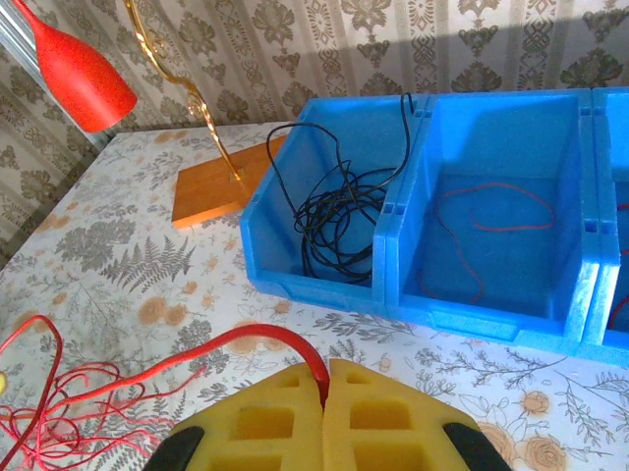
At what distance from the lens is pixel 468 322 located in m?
0.33

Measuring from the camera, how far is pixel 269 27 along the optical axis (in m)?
0.58

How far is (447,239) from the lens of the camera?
0.43m

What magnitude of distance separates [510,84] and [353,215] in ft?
1.00

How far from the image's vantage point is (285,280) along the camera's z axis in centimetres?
39.5

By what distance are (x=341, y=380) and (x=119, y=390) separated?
45.0cm

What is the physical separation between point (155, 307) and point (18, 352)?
209 millimetres

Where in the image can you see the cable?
[234,335]

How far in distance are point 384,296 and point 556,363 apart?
0.521 feet

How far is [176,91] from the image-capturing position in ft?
2.39

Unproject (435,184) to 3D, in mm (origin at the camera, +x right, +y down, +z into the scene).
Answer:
(142, -60, 460)

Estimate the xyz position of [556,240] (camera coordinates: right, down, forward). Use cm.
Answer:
(24.5, 0.6, 38.9)

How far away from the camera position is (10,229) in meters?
0.72

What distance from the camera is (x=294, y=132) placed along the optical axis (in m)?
0.46

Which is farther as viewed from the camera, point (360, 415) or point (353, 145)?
point (353, 145)

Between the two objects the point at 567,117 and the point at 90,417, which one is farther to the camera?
the point at 90,417

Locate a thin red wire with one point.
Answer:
(488,229)

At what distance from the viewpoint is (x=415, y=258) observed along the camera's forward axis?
392 mm
